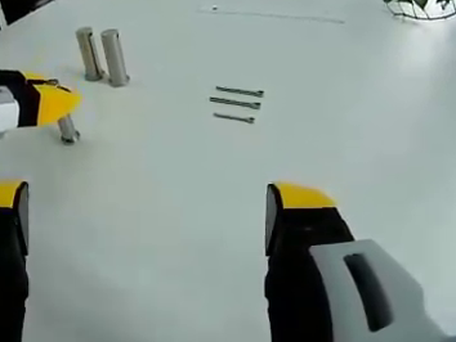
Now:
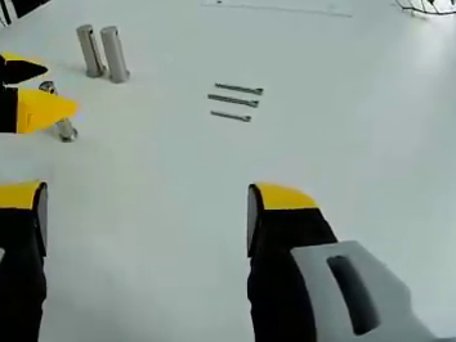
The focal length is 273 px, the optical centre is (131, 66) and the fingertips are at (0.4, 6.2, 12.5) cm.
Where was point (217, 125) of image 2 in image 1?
[220, 127]
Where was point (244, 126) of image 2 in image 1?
[247, 128]
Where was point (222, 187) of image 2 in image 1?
[226, 189]
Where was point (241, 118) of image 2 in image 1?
[244, 120]
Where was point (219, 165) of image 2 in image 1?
[228, 166]
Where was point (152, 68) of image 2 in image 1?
[151, 73]
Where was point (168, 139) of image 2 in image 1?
[174, 140]
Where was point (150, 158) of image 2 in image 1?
[157, 159]
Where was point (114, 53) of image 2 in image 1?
[114, 56]
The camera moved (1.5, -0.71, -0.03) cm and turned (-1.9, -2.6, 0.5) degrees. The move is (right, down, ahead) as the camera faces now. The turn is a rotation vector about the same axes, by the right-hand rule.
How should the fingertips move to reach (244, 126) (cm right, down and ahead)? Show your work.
In image 1: (247, 128)
Lens distortion: too large to triangulate
Depth ≈ 22.4 cm
Right of the camera ≈ 9.9 cm
Down from the camera ≈ 5.3 cm
Offset = (right, down, depth) − fingertips = (9.9, 5.3, 22.4) − (0.4, 6.2, 12.5) = (9.5, -0.9, 9.9) cm
Would the fingertips close on that exact spot? no
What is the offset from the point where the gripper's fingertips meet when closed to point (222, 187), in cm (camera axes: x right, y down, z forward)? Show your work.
In image 1: (226, 189)
Lens distortion: too large to triangulate
Depth ≈ 17.8 cm
Right of the camera ≈ 6.6 cm
Down from the camera ≈ 8.8 cm
Offset = (right, down, depth) − fingertips = (6.6, 8.8, 17.8) − (0.4, 6.2, 12.5) = (6.2, 2.6, 5.3) cm
Would the fingertips close on that exact spot? no
